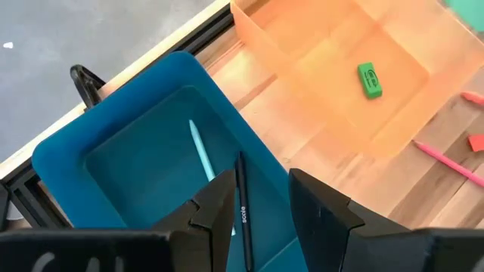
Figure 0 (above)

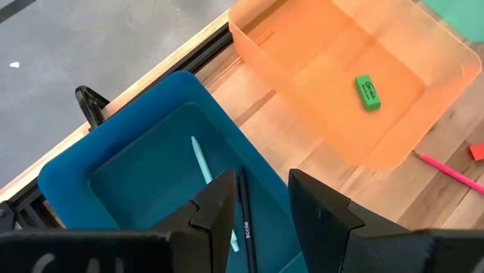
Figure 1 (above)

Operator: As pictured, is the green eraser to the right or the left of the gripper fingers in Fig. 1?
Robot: Right.
